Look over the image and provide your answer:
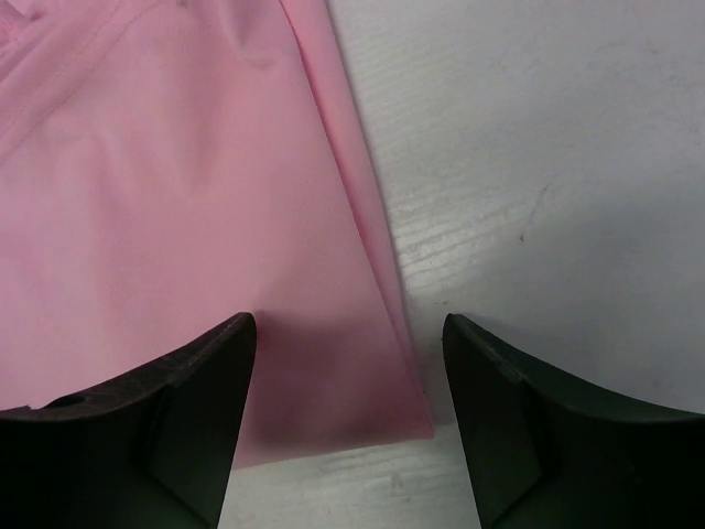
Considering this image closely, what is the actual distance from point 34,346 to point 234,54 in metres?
0.162

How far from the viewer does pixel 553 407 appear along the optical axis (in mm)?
68

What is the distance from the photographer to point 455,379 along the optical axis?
129mm

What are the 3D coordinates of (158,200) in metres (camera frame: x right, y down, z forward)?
(-0.078, -0.026, 0.176)

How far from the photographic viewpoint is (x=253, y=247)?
16.6cm

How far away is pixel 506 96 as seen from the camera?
0.468 feet

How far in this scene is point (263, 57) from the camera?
160 millimetres

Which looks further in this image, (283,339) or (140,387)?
(283,339)

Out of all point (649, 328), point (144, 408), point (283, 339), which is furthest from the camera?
point (283, 339)

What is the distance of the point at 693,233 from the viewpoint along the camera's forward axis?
126 millimetres

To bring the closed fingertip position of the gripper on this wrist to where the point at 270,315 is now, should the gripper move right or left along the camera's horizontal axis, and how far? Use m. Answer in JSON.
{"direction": "left", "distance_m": 0.027}

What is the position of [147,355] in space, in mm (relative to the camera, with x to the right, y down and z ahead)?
(-85, 39, 180)

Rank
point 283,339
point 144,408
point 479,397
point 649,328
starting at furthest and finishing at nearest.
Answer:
point 283,339, point 649,328, point 479,397, point 144,408

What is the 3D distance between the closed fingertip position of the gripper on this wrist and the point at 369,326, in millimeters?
11

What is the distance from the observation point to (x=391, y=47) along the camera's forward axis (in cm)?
15.5

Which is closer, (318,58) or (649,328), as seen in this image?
(649,328)

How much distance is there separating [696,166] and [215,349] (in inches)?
5.73

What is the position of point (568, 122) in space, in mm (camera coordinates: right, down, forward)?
(70, -45, 137)

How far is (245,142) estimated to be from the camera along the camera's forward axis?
0.542 ft

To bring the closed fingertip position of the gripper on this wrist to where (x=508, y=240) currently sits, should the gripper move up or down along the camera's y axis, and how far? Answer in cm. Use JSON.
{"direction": "up", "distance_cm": 2.6}

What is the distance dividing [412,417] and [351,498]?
4.4cm

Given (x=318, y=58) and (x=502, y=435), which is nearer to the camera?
(x=502, y=435)

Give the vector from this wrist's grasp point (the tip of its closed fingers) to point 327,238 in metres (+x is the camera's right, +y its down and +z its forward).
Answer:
(-0.005, -0.027, 0.006)

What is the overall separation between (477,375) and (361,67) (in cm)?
11.5

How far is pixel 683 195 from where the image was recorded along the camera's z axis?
5.00 inches

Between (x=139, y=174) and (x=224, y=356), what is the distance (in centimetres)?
10.3

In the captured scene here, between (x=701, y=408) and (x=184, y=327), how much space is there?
0.584ft
